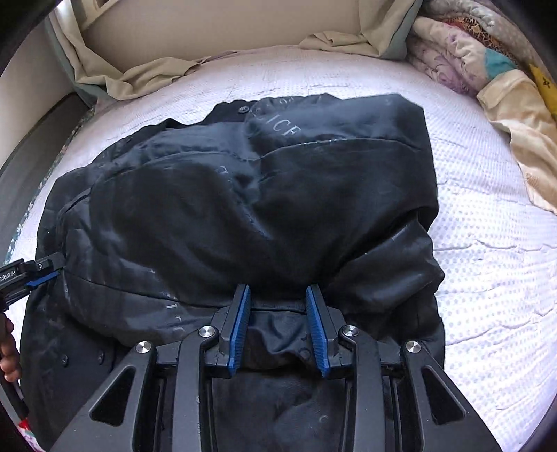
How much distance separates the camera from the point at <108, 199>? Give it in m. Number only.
0.133
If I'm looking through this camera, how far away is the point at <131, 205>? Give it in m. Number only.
0.126
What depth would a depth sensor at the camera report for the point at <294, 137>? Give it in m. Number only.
0.114
